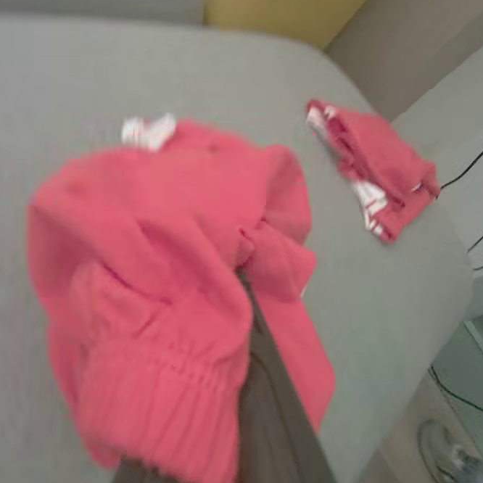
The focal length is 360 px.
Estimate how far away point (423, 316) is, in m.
0.422
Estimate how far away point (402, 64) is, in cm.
74.0
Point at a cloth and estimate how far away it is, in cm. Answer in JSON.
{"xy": [389, 175], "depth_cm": 43.3}
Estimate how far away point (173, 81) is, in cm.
37.9
